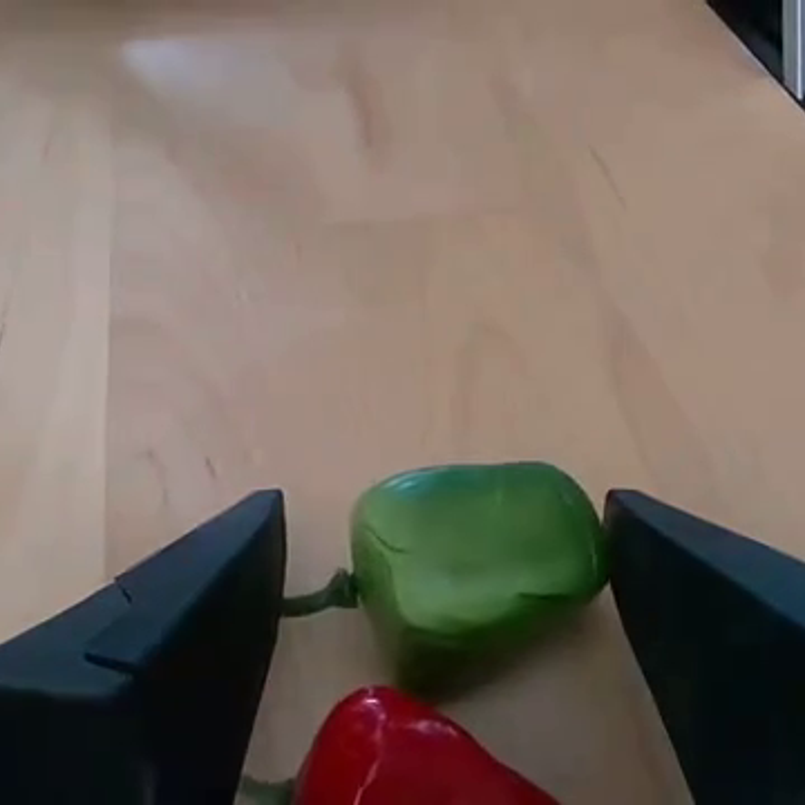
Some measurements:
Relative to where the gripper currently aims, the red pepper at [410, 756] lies 0.7 cm to the left and 0.8 cm down.
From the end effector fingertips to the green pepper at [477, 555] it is 1.4 cm.
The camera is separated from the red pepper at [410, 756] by 8.0 cm.
